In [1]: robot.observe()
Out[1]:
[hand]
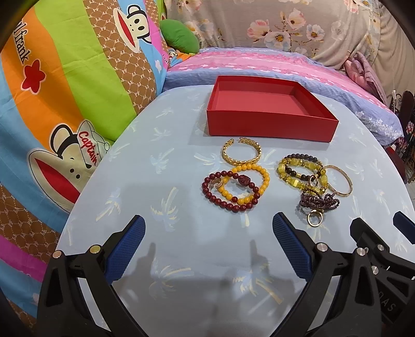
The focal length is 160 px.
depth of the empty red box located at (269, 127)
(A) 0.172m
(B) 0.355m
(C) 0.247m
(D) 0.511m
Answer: C
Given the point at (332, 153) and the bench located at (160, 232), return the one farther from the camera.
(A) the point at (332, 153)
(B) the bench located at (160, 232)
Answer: A
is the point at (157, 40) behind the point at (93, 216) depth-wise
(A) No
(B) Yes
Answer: B
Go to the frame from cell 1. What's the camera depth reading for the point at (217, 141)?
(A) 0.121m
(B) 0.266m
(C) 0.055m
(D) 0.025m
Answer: B
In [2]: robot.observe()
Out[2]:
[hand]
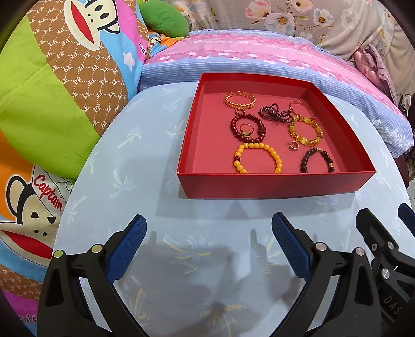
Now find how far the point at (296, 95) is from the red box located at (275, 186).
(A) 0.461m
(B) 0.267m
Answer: B
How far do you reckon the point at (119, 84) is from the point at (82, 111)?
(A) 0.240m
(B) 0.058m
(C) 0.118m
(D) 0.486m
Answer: C
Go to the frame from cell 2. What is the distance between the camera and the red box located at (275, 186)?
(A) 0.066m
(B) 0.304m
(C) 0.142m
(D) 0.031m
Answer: C
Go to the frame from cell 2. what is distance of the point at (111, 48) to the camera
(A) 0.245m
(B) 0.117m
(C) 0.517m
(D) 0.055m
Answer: A
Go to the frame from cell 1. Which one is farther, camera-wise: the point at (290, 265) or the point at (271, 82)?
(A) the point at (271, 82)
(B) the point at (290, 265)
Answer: A
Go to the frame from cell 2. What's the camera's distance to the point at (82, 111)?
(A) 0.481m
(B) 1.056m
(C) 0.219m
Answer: C
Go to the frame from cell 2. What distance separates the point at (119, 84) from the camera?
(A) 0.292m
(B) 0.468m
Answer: A
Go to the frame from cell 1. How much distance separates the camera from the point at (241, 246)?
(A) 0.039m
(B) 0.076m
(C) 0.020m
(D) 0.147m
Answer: D
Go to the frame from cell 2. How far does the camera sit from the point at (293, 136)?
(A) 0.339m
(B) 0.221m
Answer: B
